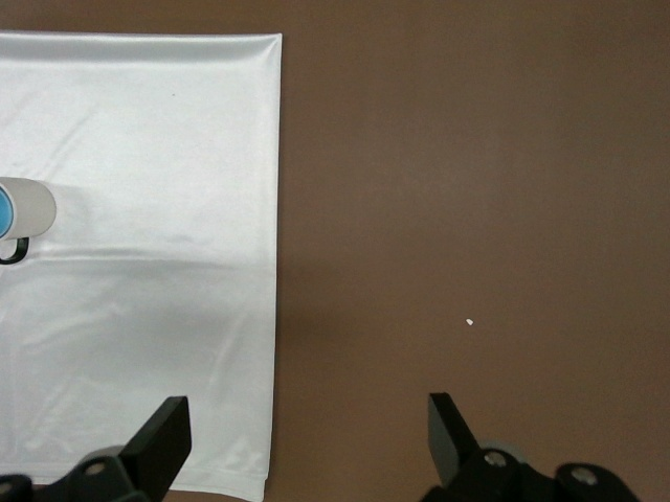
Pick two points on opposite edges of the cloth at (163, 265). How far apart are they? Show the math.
Actual size ≈ 40.7 cm
Endpoints: (15, 264), (276, 267)
Size in pixels = √((276 - 15)² + (267 - 264)²) = 261 px
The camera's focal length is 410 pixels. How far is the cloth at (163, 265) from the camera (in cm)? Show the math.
Depth = focal length · actual size / size in pixels = 410 · 40.7 / 261 = 63.9 cm
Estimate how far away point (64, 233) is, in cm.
61.7
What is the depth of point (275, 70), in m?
0.581
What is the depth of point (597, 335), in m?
0.603
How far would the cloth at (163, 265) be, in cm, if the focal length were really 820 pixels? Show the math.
Depth = focal length · actual size / size in pixels = 820 · 40.7 / 261 = 127.9 cm
